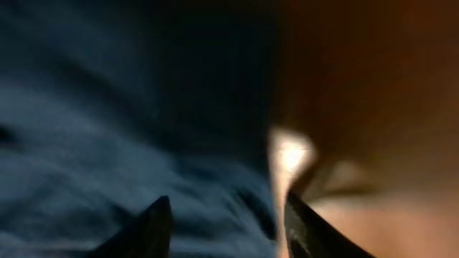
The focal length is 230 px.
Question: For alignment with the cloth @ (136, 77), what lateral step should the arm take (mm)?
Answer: left: 34 mm

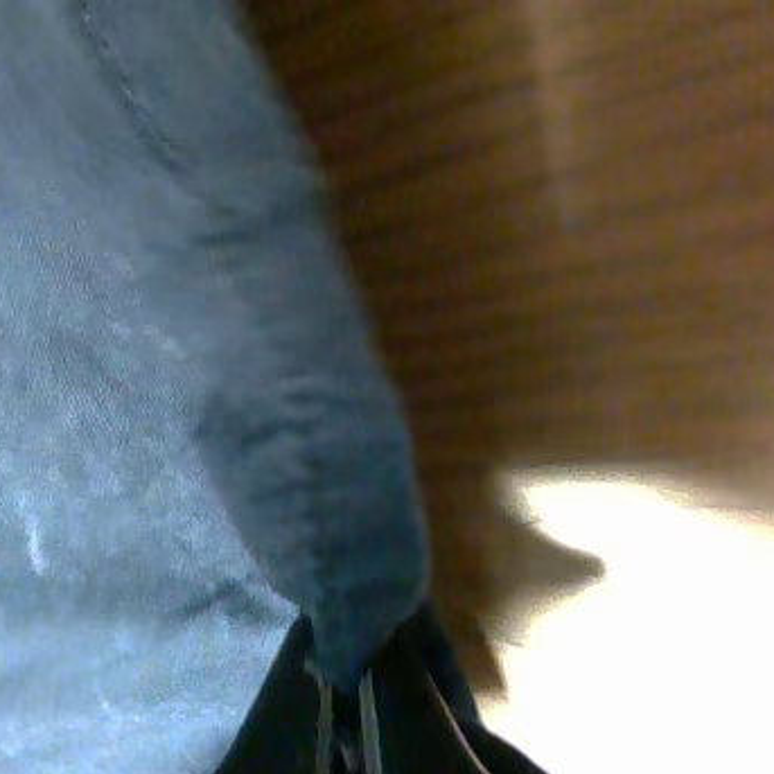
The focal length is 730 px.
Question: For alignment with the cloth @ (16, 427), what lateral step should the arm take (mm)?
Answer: left: 56 mm

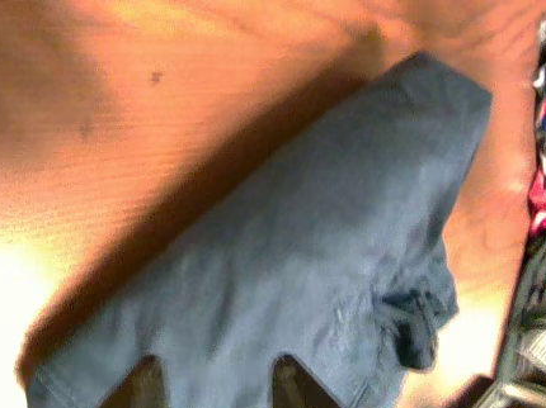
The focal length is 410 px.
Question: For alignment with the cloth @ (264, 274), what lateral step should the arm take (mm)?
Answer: right: 20 mm

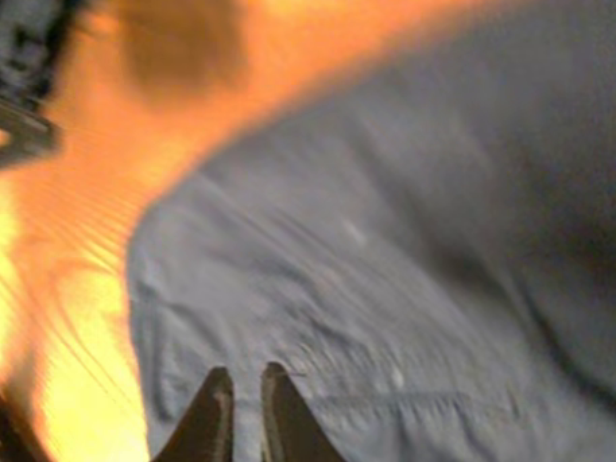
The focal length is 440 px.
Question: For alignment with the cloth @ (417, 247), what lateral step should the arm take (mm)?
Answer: right: 72 mm

